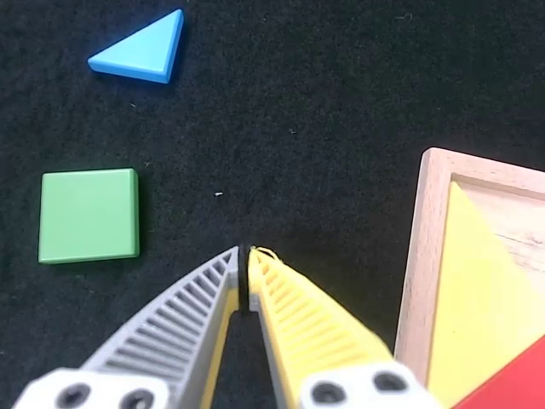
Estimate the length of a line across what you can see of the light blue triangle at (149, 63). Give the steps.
True span ~ 2.6 cm
Edges: (132, 33), (160, 83)
Span in pixels = sqrt((160 - 132)**2 + (83 - 33)**2) = 57 px
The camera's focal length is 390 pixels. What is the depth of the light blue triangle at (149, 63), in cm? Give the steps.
Depth = focal length * true span / span in pixels = 390 * 2.6 / 57 = 17.8 cm
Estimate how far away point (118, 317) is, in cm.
15.1
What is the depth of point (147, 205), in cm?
16.2
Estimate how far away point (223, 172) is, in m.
0.167
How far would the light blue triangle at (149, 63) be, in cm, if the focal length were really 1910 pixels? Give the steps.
Depth = focal length * true span / span in pixels = 1910 * 2.6 / 57 = 87.1 cm
